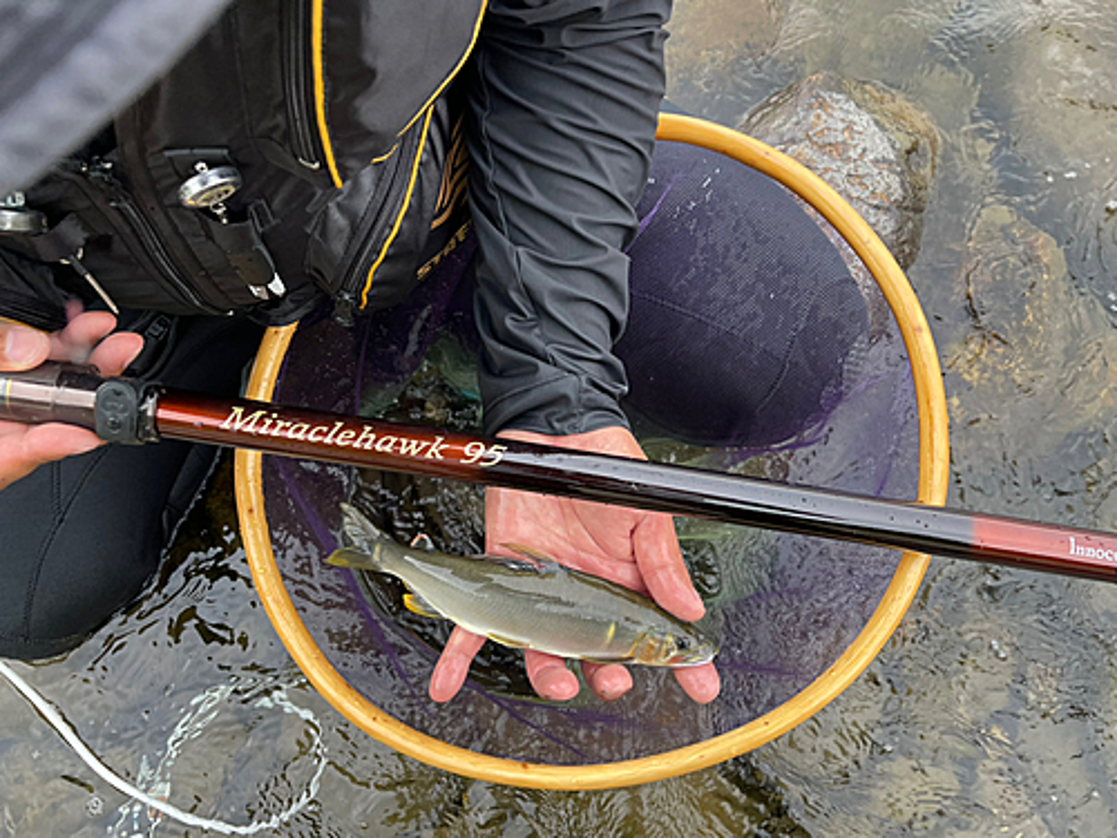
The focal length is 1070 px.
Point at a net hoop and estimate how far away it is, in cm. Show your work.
Pixel: (691, 751)
Edges: (336, 705), (932, 349)
Apparent size = sqrt((932 - 336)^2 + (705 - 349)^2) = 694 px
Real size ≈ 37.0 cm
Depth = focal length * real size / apparent size = 1070 * 37.0 / 694 = 57.0 cm
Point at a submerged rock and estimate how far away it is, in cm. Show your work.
Pixel: (858, 150)
Edges: (783, 90), (925, 206)
Apparent size = sqrt((925 - 783)^2 + (206 - 90)^2) = 183 px
Real size ≈ 13.0 cm
Depth = focal length * real size / apparent size = 1070 * 13.0 / 183 = 76.0 cm
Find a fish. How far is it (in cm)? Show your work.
Pixel: (528, 602)
Edges: (340, 548), (711, 655)
Apparent size = sqrt((711 - 340)^2 + (655 - 548)^2) = 386 px
Real size ≈ 19.9 cm
Depth = focal length * real size / apparent size = 1070 * 19.9 / 386 = 55.2 cm
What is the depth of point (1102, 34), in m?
0.79
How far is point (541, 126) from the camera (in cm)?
52.5
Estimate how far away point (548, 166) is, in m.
0.53
